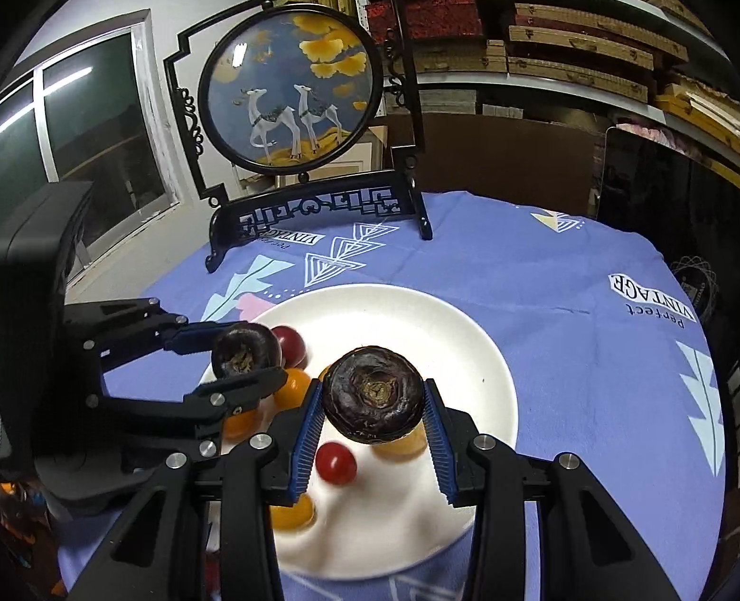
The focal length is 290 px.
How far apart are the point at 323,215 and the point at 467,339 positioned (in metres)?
0.361

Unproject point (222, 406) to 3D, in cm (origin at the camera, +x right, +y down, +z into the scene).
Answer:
(-6.5, 4.5, 11.0)

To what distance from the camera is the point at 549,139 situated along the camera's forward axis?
0.763m

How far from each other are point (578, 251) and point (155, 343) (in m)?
0.493

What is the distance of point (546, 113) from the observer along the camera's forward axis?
0.758m

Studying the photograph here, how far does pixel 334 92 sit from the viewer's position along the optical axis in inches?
14.19

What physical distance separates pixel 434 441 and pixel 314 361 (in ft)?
0.622

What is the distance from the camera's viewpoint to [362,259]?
1.350ft

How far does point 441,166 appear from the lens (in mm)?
1062

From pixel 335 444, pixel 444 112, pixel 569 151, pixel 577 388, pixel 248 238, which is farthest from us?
pixel 444 112

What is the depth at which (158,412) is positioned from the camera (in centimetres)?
8.9

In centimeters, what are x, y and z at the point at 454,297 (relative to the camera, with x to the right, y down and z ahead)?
(9.3, -0.3, 31.6)

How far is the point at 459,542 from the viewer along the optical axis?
130mm

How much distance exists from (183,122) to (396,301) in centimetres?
47.6

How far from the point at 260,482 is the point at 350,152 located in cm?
130.2

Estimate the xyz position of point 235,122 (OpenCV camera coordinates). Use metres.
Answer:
(-0.222, -0.297, 0.381)

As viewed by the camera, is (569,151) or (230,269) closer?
(230,269)

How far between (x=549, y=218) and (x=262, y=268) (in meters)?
0.501

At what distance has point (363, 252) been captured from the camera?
0.425m

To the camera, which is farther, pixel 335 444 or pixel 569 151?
pixel 569 151

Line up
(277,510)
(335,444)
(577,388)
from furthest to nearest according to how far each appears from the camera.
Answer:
(577,388)
(335,444)
(277,510)

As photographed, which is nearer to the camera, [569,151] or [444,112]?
[569,151]

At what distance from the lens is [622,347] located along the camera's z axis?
209mm
